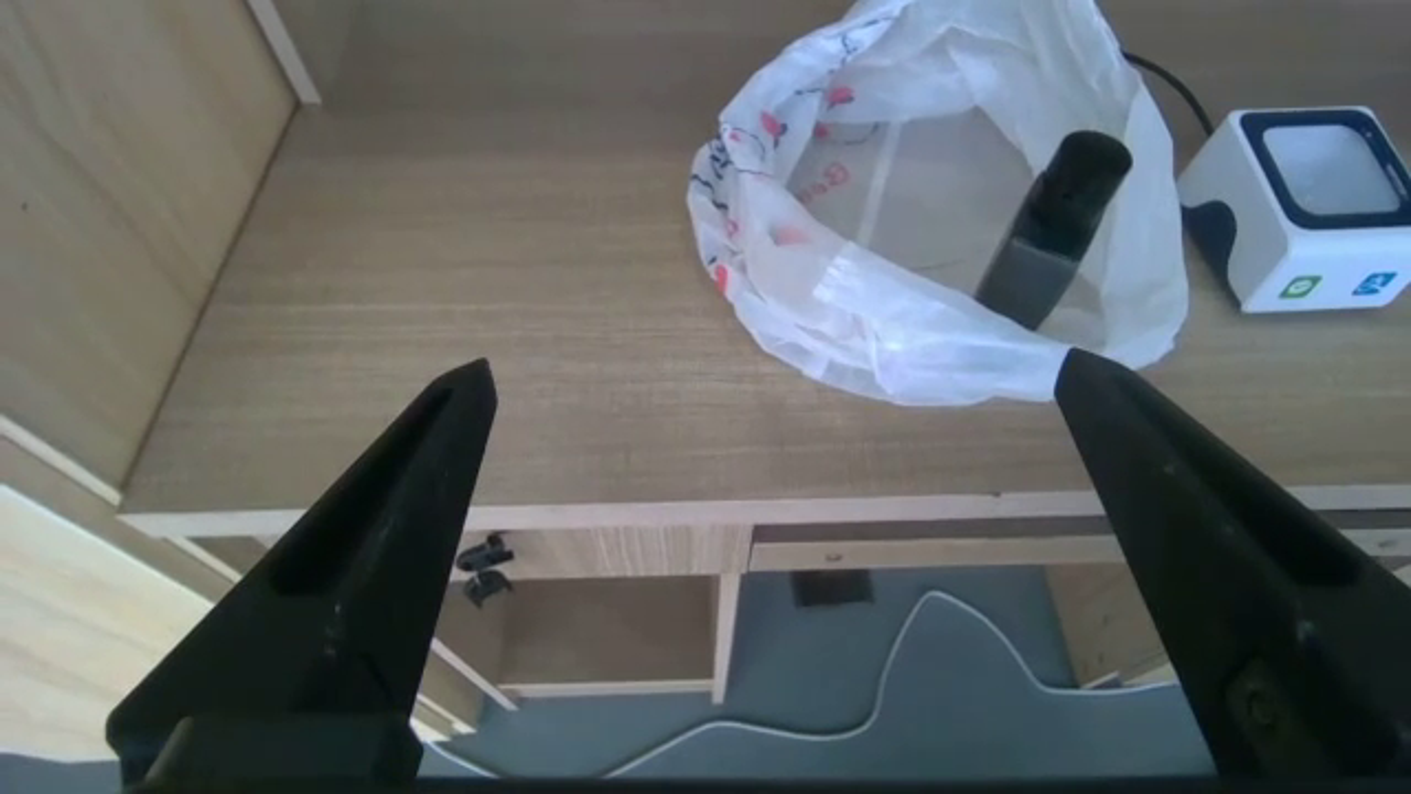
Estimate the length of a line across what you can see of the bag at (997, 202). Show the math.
Physical size ≈ 26.2 cm
Opposite edges: (688, 202), (1176, 202)
Size in pixels = 1176 − 688 = 488 px
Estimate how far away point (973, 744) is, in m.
0.977
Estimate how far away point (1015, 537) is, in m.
0.462
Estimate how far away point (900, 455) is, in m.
0.381
